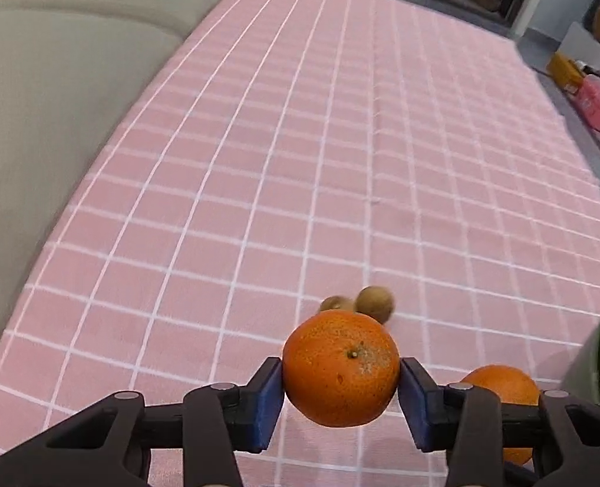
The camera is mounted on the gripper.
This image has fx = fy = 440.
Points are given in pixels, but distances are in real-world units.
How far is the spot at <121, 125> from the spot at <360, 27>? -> roughly 468 mm
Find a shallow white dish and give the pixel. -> not in frame
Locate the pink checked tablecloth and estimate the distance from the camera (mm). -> <344, 154>, 430 mm
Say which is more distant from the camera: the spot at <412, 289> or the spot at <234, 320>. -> the spot at <412, 289>
